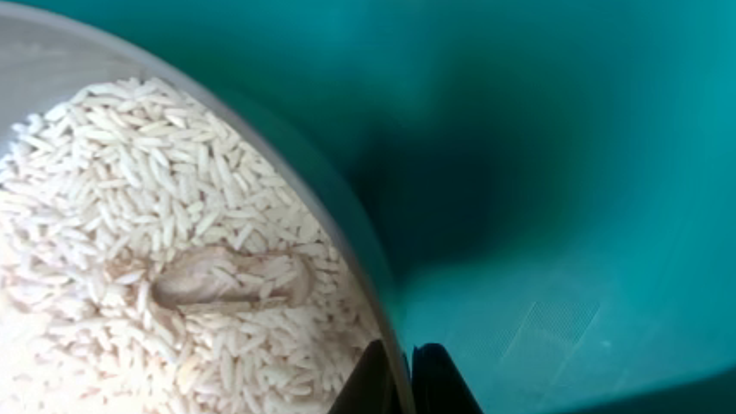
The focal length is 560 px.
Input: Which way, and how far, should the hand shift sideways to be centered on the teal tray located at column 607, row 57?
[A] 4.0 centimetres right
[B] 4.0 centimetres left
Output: A
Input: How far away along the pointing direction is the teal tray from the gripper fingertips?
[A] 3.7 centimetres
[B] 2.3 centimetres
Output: A
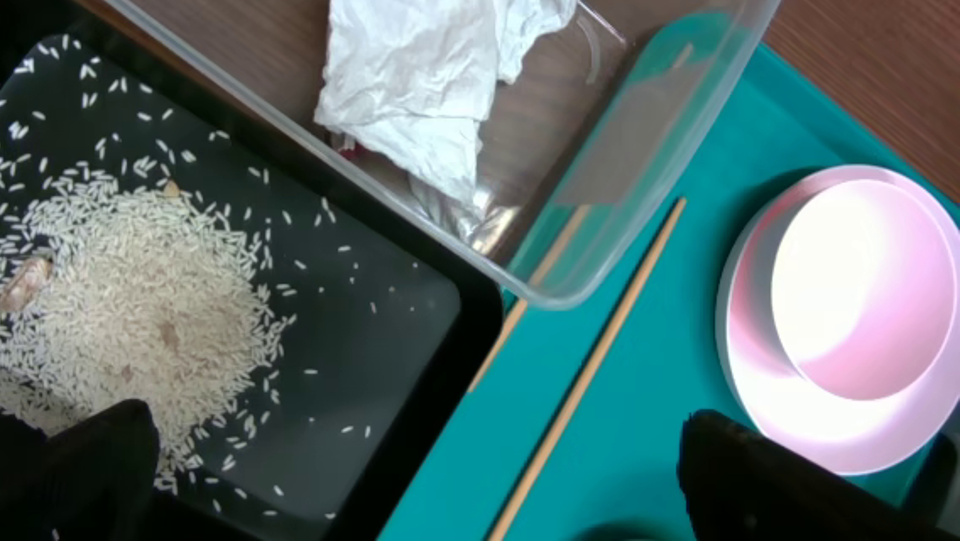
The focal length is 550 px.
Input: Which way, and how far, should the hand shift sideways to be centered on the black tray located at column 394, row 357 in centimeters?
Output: 1.5 centimetres left
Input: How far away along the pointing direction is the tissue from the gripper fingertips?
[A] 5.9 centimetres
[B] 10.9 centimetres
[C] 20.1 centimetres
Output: C
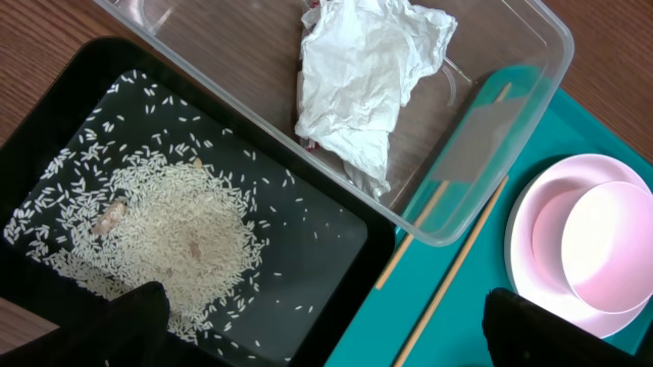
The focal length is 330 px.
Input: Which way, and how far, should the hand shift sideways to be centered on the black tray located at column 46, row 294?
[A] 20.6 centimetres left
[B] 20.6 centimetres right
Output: A
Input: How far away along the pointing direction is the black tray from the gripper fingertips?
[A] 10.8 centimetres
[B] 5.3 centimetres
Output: A
